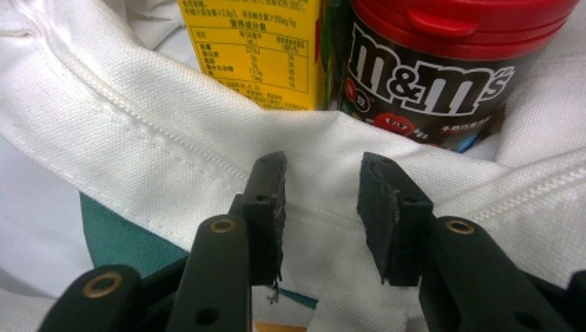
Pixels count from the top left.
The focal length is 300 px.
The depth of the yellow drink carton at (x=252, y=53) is 100 mm.
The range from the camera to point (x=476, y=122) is 104 mm.
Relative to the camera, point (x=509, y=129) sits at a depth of 103 mm.
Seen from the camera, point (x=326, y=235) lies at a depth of 103 mm.
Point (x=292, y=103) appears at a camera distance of 112 mm.
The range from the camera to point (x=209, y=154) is 101 mm.
